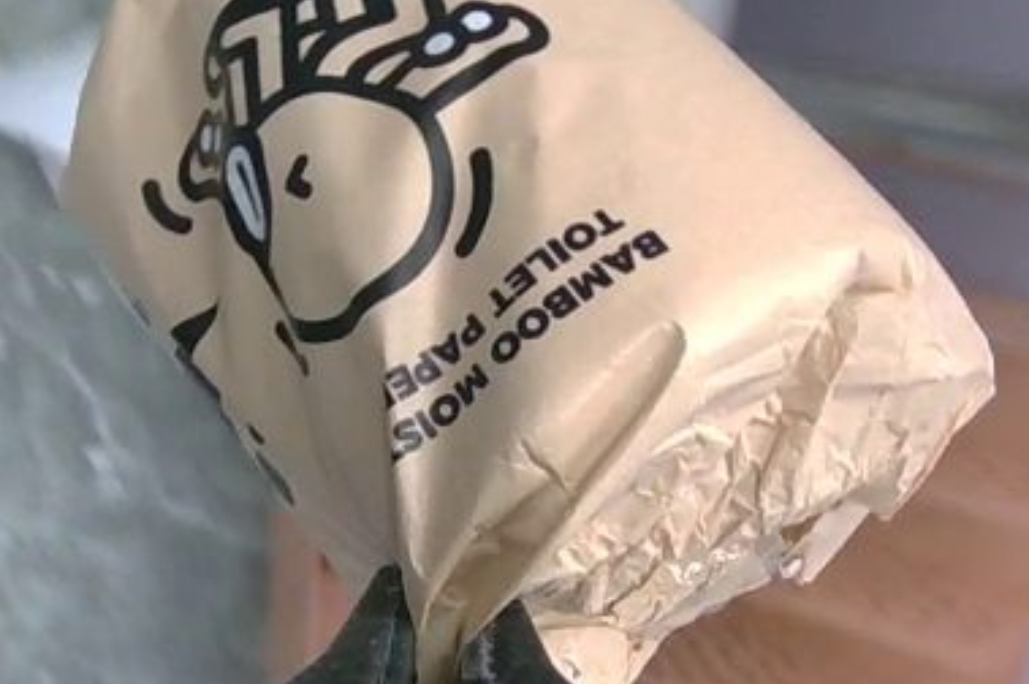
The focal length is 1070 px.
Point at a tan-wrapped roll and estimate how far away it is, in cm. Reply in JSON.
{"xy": [560, 327], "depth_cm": 11.8}
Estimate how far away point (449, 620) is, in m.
0.12
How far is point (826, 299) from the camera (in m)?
0.12
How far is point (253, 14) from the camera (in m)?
0.14
